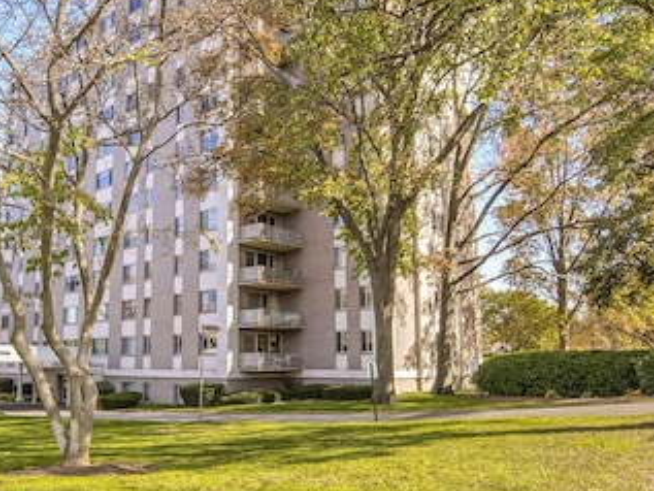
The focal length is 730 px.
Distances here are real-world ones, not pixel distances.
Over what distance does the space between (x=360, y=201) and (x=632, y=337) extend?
1033 inches

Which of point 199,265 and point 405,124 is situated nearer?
point 405,124

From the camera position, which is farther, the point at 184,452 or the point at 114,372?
the point at 114,372

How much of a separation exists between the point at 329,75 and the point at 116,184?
36.0 m

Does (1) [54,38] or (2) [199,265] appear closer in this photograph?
(1) [54,38]

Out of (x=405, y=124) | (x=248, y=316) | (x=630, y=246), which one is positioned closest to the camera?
(x=405, y=124)

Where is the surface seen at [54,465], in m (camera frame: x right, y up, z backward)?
(-4.56, -3.68, -11.70)

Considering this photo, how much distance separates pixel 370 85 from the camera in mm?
13822

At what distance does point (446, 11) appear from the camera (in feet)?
31.3

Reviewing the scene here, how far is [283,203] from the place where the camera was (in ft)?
126

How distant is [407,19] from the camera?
9.19 metres

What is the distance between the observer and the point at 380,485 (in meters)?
8.99

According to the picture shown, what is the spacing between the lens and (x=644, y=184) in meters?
25.0

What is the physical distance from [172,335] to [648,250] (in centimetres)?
2433

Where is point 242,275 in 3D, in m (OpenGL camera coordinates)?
(-4.37, -1.54, -37.14)

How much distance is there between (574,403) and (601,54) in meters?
10.5

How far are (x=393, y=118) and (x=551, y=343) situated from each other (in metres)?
33.3

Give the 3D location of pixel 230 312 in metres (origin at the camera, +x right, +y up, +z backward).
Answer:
(-4.97, -3.41, -36.77)

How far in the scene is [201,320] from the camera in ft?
124

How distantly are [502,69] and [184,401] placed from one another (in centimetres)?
2994

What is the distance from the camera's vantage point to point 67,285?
1841 inches

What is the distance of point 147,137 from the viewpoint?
12133mm

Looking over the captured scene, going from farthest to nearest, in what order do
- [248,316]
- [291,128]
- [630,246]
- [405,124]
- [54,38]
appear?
[248,316] → [630,246] → [291,128] → [405,124] → [54,38]
